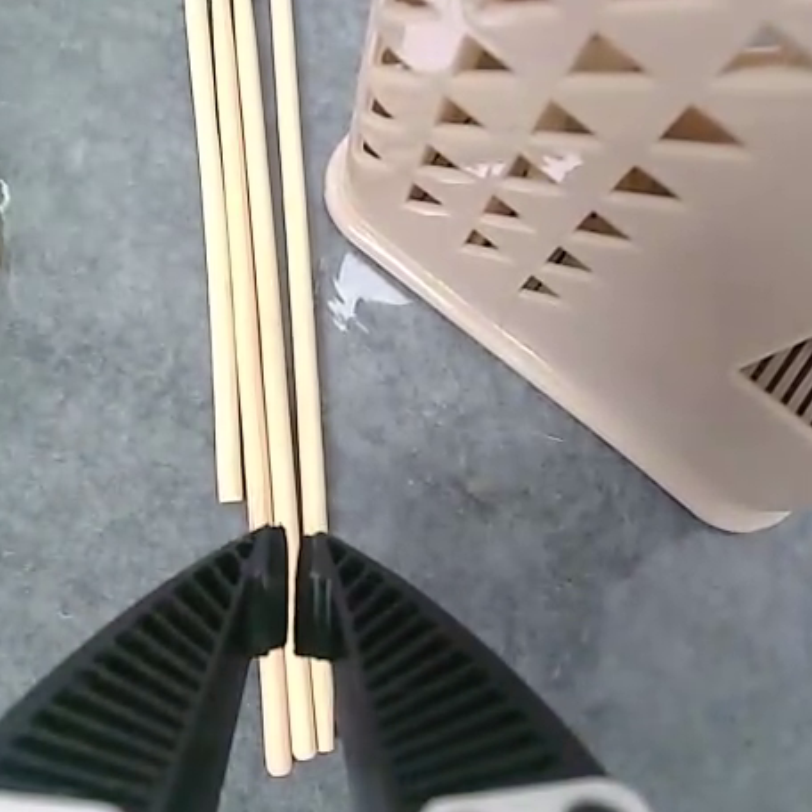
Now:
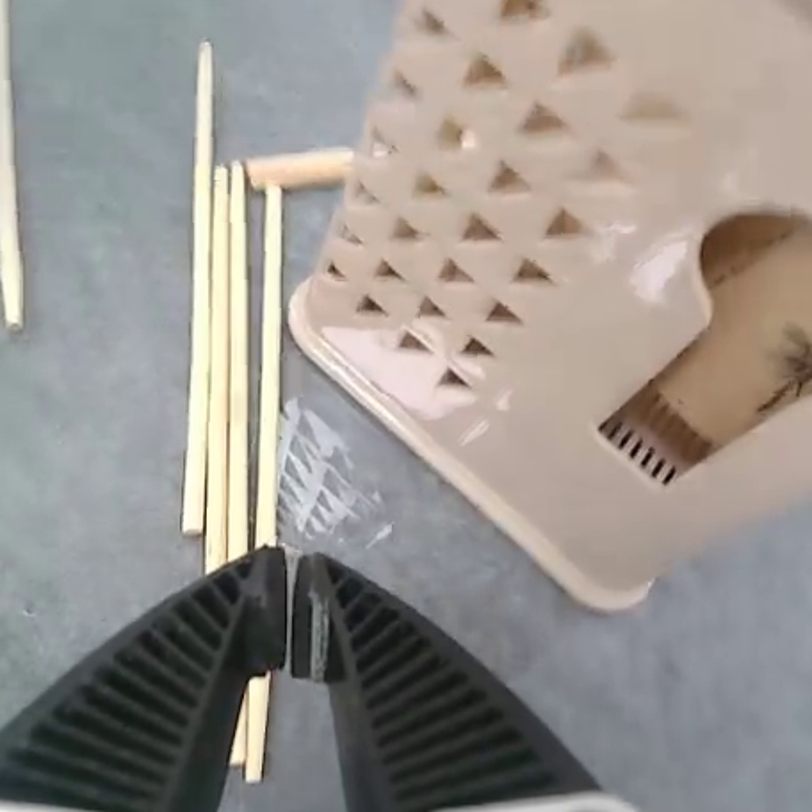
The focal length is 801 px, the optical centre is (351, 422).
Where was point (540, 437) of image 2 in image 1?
[657, 366]
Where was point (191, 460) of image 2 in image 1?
[223, 411]
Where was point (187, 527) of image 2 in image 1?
[225, 497]
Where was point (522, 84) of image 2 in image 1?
out of view
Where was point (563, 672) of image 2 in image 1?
[683, 610]
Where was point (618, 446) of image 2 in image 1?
[769, 385]
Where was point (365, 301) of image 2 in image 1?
[415, 190]
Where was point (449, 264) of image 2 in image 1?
[520, 165]
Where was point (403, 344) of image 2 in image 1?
[469, 241]
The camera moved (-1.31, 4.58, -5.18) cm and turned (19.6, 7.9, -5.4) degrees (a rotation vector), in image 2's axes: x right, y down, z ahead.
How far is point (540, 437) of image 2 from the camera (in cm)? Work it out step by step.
Match in image 1: (657, 366)
Lens distortion: small
Corrected for the turn = (657, 366) rotated by (-19.6, -7.9, 5.4) degrees = (536, 667)
Parallax in y = 667 - 437 = 230 px
Pixels from centre = 667 - 422 = 245 px
Depth = (focal length × move down - pixels from centre × move ahead) / parallax = (801 × 4.58 - 245 × (-5.18)) / 230 = (3668.58 - (-1269.1)) / 230 = 4937.68 / 230 = 21.5 cm
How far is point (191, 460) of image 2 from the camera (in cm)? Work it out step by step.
Match in image 1: (223, 411)
Lens distortion: small
Corrected for the turn = (223, 411) rotated by (-19.6, -7.9, 5.4) degrees = (83, 680)
Parallax in y = 680 - 460 = 220 px
Pixels from centre = 680 - 422 = 258 px
Depth = (focal length × move down - pixels from centre × move ahead) / parallax = (801 × 4.58 - 258 × (-5.18)) / 220 = (3668.58 - (-1336.44)) / 220 = 5005.02 / 220 = 22.8 cm
